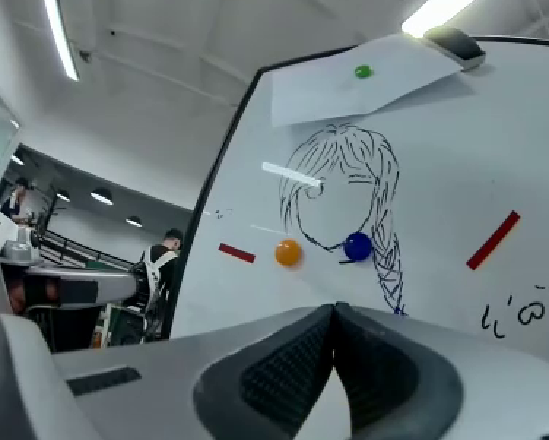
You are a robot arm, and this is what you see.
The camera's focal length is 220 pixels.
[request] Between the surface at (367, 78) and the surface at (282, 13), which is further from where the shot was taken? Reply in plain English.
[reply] The surface at (282, 13) is more distant.
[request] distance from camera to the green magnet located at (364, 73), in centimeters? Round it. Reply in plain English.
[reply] The green magnet located at (364, 73) sits about 30 cm away.
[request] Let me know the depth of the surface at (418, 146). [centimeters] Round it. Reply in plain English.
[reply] The camera is 22 cm from the surface at (418, 146).
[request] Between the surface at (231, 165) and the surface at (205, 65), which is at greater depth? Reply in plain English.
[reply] That's the surface at (205, 65).
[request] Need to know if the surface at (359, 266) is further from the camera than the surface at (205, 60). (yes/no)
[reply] No
